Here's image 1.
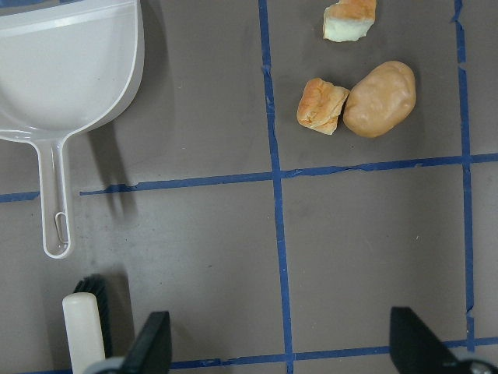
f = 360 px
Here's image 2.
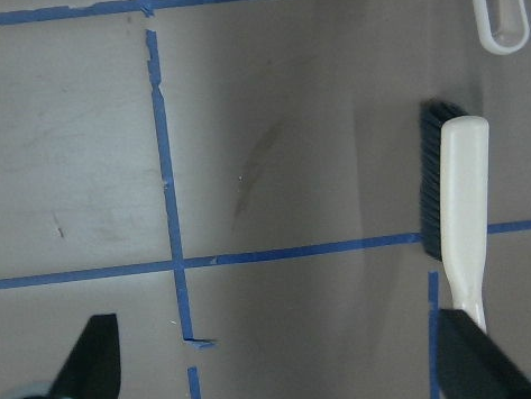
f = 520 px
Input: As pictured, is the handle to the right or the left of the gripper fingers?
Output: Right.
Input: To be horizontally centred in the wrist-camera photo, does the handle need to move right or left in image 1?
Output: Right.
